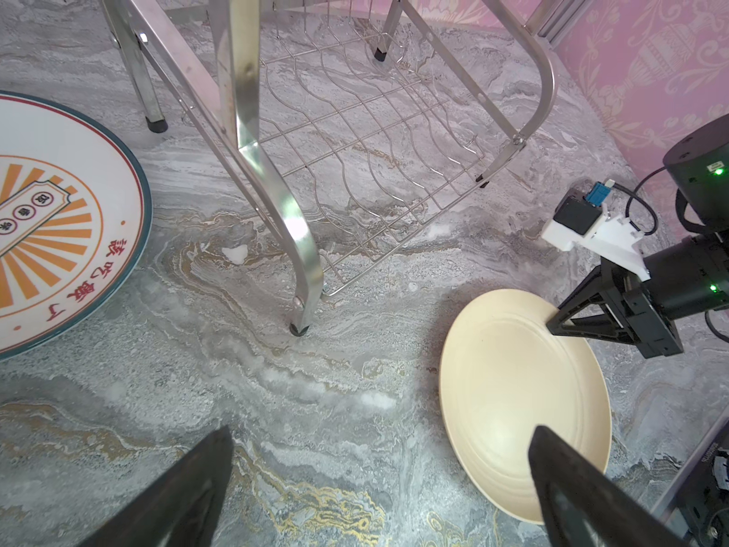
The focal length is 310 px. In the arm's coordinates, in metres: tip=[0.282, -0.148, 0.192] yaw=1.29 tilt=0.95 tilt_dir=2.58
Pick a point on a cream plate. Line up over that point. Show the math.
Cream plate: at (519, 379)
Going straight down, the gripper lands at: (302, 428)
Offset right in the picture ≈ 0.229 m
Offset up in the picture ≈ 0.042 m
Picture right, in the arm's axes = (cos(yaw), sin(yaw)) = (cos(1.29), sin(1.29)) = (0.277, 0.961)
Picture up, in the arm's axes = (-sin(yaw), cos(yaw)) = (-0.961, 0.277)
Move = offset right × picture right + offset up × picture up = 0.229 × (0.277, 0.961) + 0.042 × (-0.961, 0.277) = (0.023, 0.232) m
Target = tip + move = (0.282, -0.148) + (0.023, 0.232) = (0.305, 0.084) m
Distance to move = √(0.023² + 0.232²) = 0.233 m
Lined up before the move (within 0.02 m)? 0.233 ≥ 0.02, so no
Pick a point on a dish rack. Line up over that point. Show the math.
Dish rack: at (325, 118)
Going straight down, the gripper lands at: (302, 428)
Offset right in the picture ≈ -0.006 m (measured parallel to the ground, though from here the point appears right of the landing spot)
Offset up in the picture ≈ 0.318 m
Picture right, in the arm's axes = (cos(yaw), sin(yaw)) = (cos(1.29), sin(1.29)) = (0.277, 0.961)
Picture up, in the arm's axes = (-sin(yaw), cos(yaw)) = (-0.961, 0.277)
Move = offset right × picture right + offset up × picture up = -0.006 × (0.277, 0.961) + 0.318 × (-0.961, 0.277) = (-0.307, 0.082) m
Target = tip + move = (0.282, -0.148) + (-0.307, 0.082) = (-0.025, -0.066) m
Distance to move = √((-0.307)² + 0.082²) = 0.318 m
Lined up before the move (within 0.02 m)? 0.318 ≥ 0.02, so no
